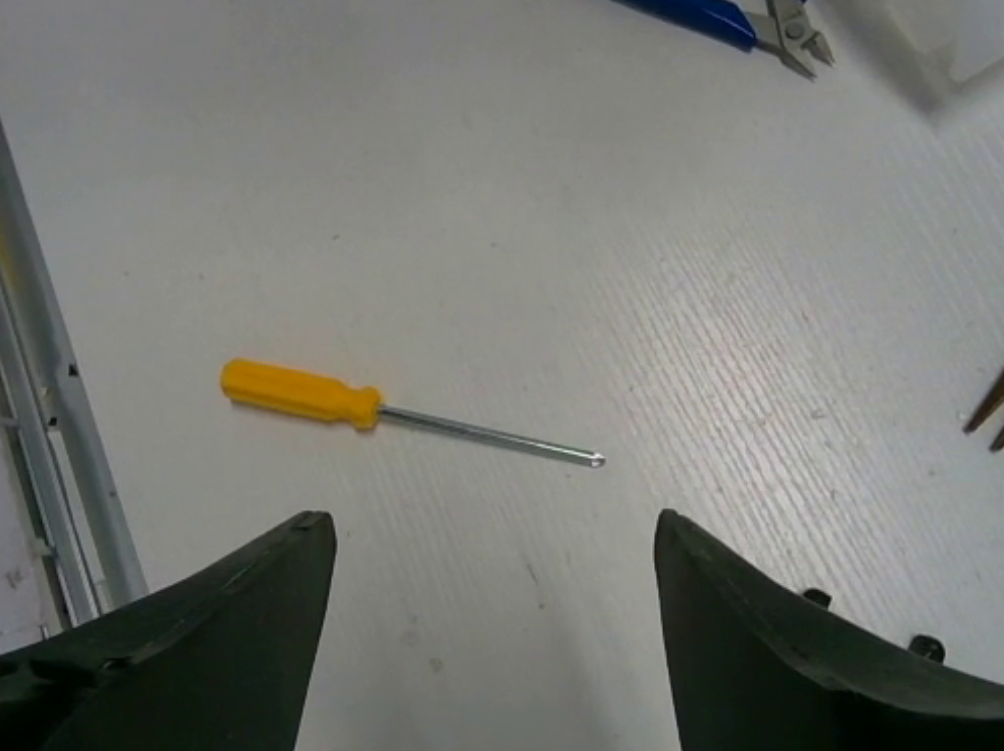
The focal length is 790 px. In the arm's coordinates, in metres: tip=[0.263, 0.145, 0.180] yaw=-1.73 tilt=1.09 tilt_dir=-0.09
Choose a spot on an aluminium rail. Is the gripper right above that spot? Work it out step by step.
Aluminium rail: at (1, 313)
Spot straight below the gripper: (563, 570)
Gap right in the picture ~ -0.273 m
Gap up in the picture ~ 0.119 m
Picture right, in the arm's axes = (cos(yaw), sin(yaw)) = (cos(-1.73), sin(-1.73)) = (-0.159, -0.987)
Picture up, in the arm's axes = (-sin(yaw), cos(yaw)) = (0.987, -0.159)
Move = gap right * picture right + gap up * picture up = -0.273 * (-0.159, -0.987) + 0.119 * (0.987, -0.159) = (0.161, 0.251) m
Goal = tip + move = (0.263, 0.145) + (0.161, 0.251) = (0.424, 0.396) m
Distance to move = sqrt(0.161**2 + 0.251**2) = 0.298 m
Lined up (within 0.02 m)? 0.298 >= 0.02, so no
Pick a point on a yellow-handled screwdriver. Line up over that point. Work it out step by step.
Yellow-handled screwdriver: at (344, 404)
Spot straight below the gripper: (563, 570)
Gap right in the picture ~ -0.090 m
Gap up in the picture ~ 0.066 m
Picture right, in the arm's axes = (cos(yaw), sin(yaw)) = (cos(-1.73), sin(-1.73)) = (-0.159, -0.987)
Picture up, in the arm's axes = (-sin(yaw), cos(yaw)) = (0.987, -0.159)
Move = gap right * picture right + gap up * picture up = -0.090 * (-0.159, -0.987) + 0.066 * (0.987, -0.159) = (0.079, 0.078) m
Goal = tip + move = (0.263, 0.145) + (0.079, 0.078) = (0.342, 0.223) m
Distance to move = sqrt(0.079**2 + 0.078**2) = 0.111 m
Already lined up (within 0.02 m)? 0.111 >= 0.02, so no
